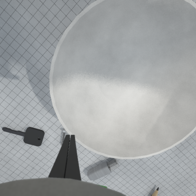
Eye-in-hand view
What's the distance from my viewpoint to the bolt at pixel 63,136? The depth of the bolt at pixel 63,136 is 23.8 cm.
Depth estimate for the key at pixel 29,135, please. Seen from the camera, the key at pixel 29,135 lies at a depth of 23.3 cm.
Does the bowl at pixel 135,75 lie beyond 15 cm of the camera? yes
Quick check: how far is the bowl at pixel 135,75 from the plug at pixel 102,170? In the real scene, the bowl at pixel 135,75 and the plug at pixel 102,170 are separated by 14.9 cm, point to point.
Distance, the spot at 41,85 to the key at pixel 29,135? Between the spot at 41,85 and the key at pixel 29,135, the distance is 7.6 cm.
